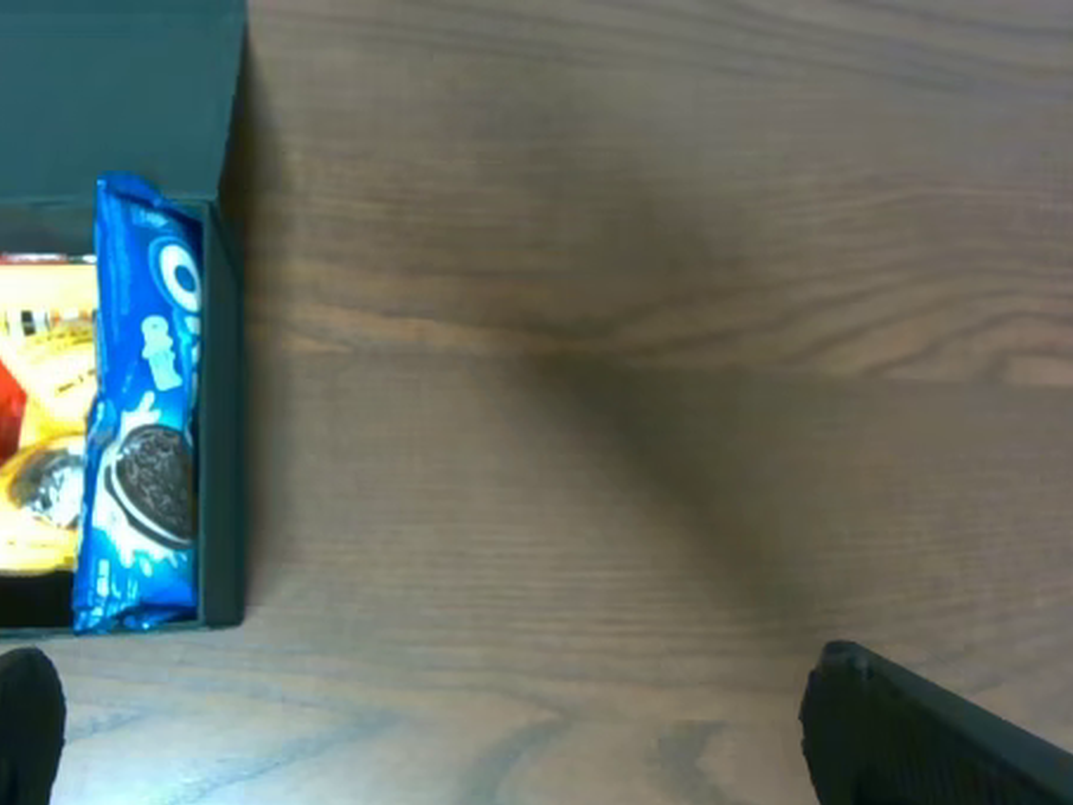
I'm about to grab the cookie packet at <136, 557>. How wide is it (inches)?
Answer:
About 1.6 in.
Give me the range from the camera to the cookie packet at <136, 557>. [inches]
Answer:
About 10.7 in.
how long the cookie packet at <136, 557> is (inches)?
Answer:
About 7.2 in.
